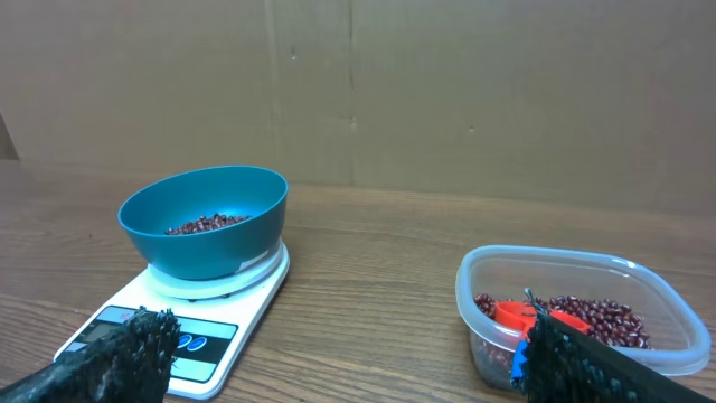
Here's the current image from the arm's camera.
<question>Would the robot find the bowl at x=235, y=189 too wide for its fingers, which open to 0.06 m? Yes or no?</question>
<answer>yes</answer>
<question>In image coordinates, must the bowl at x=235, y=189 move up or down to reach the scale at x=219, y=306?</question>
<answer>down</answer>
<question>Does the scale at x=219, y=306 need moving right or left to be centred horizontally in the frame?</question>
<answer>right</answer>
